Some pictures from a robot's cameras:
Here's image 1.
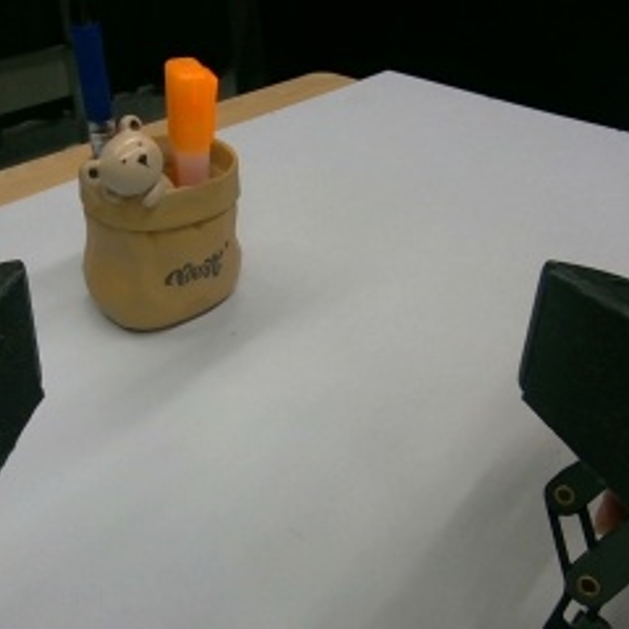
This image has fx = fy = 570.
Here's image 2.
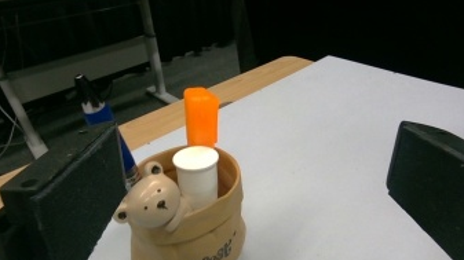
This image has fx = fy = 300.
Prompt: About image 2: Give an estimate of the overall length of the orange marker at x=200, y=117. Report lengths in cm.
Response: 3.7 centimetres.

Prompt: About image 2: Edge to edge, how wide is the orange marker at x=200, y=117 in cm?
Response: 2.1 centimetres.

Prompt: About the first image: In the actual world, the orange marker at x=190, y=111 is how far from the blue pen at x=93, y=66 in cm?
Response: 4.3 centimetres.

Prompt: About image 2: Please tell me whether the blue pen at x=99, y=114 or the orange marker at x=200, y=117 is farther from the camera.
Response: The orange marker.

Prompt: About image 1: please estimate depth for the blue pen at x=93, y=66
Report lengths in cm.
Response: 22.9 centimetres.

